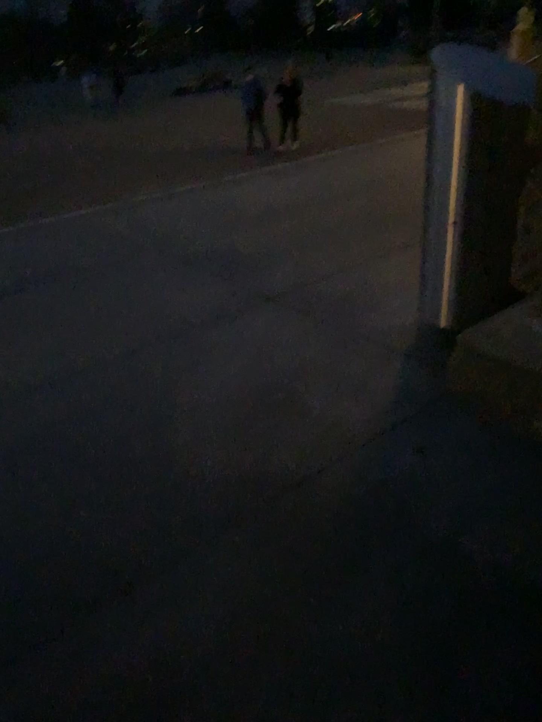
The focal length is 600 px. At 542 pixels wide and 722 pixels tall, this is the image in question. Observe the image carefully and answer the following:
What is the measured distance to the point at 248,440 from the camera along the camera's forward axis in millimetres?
2311

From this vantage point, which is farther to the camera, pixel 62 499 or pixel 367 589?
pixel 62 499

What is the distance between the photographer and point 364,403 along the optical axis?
2457 mm

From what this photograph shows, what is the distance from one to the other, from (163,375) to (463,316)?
143cm

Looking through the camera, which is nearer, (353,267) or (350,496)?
(350,496)

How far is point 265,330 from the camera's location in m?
3.10

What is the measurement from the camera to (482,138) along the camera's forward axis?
7.96 ft

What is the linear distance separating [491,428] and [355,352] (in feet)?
2.51

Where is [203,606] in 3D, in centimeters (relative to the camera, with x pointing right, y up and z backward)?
(-18, -70, -166)

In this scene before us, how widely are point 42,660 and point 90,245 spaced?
3.51m

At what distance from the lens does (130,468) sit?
221cm

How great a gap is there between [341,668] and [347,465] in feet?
2.51

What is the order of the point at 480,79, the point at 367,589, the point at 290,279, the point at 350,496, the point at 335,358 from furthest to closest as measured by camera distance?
the point at 290,279 → the point at 335,358 → the point at 480,79 → the point at 350,496 → the point at 367,589

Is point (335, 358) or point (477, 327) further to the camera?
point (335, 358)

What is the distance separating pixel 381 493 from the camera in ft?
6.54

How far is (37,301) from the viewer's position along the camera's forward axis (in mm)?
3711

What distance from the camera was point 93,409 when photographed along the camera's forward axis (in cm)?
258

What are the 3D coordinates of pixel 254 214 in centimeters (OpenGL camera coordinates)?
(-13, 115, -497)

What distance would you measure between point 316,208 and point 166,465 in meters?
3.28

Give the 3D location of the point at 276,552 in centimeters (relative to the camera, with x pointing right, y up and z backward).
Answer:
(2, -60, -181)

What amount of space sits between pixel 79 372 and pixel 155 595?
1.43 metres

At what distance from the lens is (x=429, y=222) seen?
2836 millimetres

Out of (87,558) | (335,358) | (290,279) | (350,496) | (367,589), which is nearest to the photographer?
(367,589)
